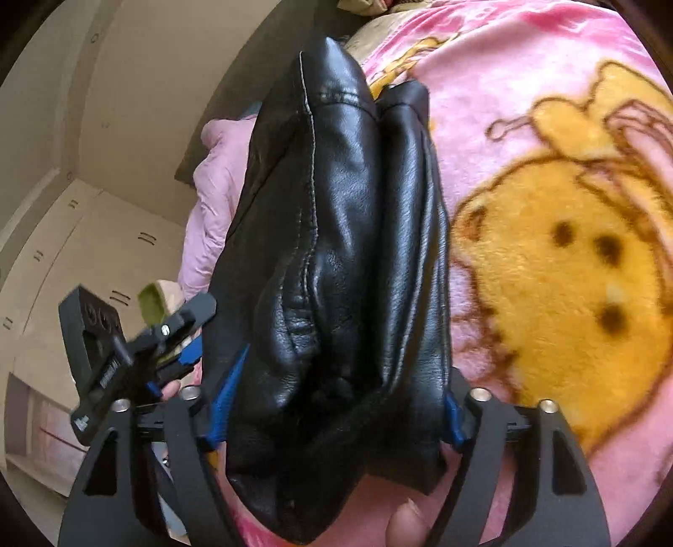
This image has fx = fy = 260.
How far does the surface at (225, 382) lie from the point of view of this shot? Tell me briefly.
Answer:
I'd say 3.1 inches.
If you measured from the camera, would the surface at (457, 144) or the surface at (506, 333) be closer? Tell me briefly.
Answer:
The surface at (506, 333) sits closer.
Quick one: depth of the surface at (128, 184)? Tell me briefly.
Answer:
I'd estimate 83.5 inches.
